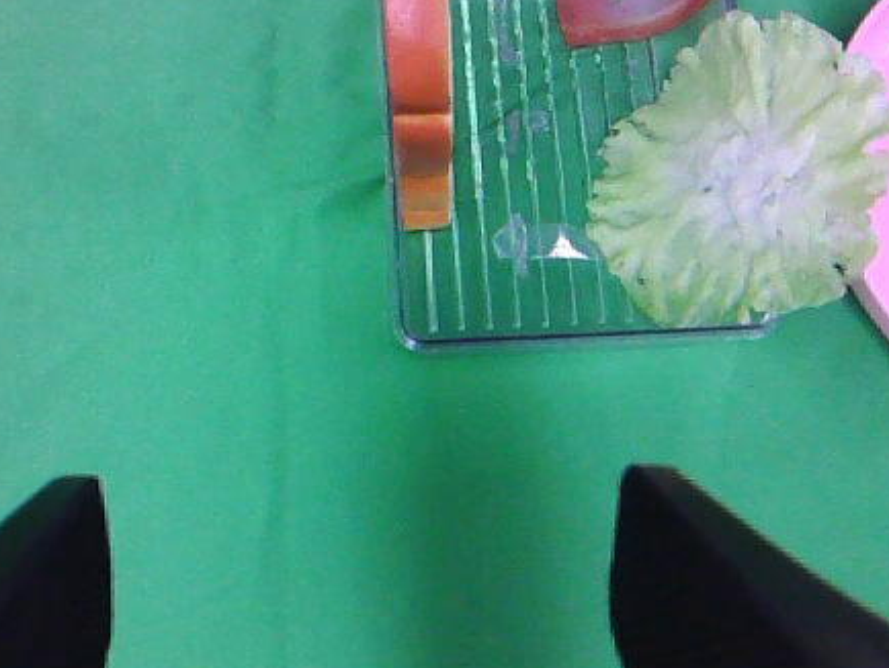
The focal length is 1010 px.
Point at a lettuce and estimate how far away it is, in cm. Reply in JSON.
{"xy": [740, 169], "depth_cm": 36.4}
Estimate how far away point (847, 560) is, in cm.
37.8
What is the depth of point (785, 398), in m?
0.392
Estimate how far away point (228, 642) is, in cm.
36.8
